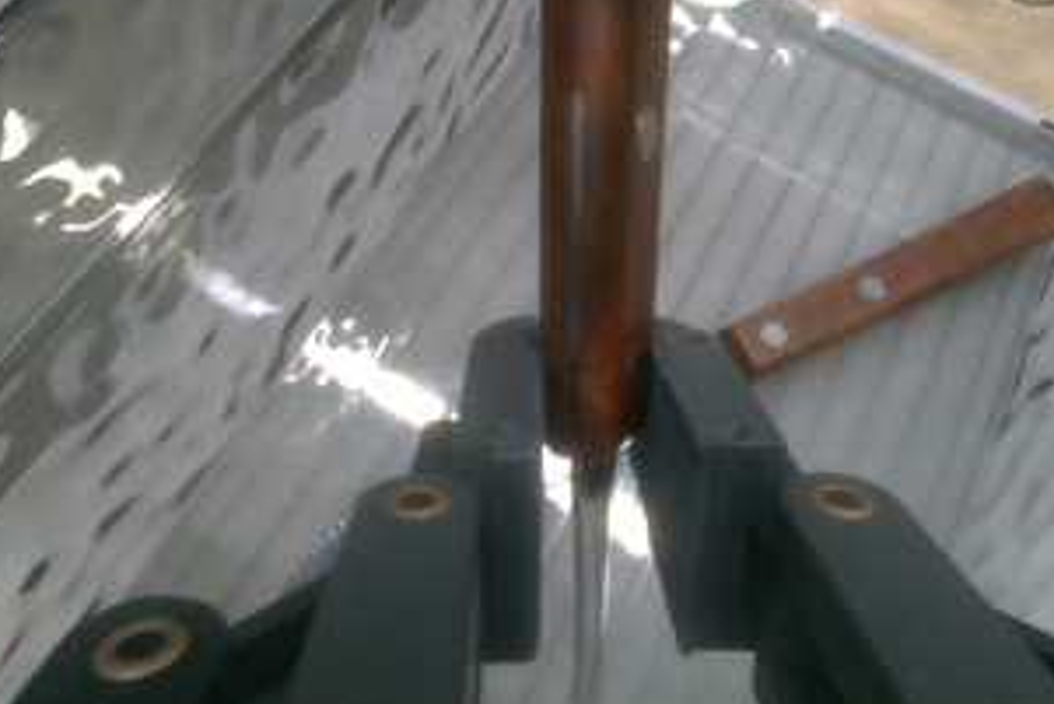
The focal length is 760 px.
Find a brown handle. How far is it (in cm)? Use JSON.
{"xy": [1024, 215], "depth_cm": 18.7}
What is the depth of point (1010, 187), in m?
0.20
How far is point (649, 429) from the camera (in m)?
0.09
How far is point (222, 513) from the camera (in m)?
0.16
